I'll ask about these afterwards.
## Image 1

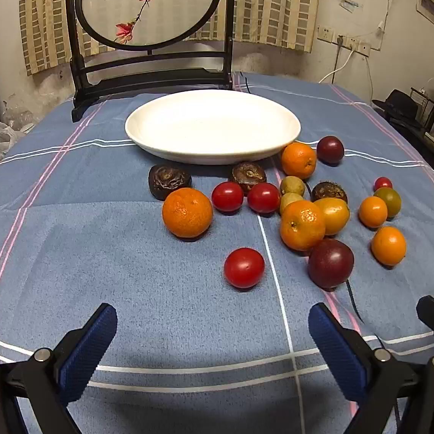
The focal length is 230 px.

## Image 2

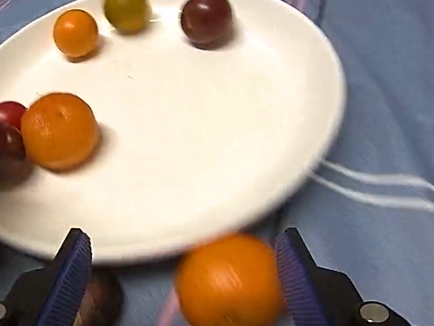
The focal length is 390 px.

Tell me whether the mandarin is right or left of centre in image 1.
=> Right.
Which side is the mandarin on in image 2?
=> Left.
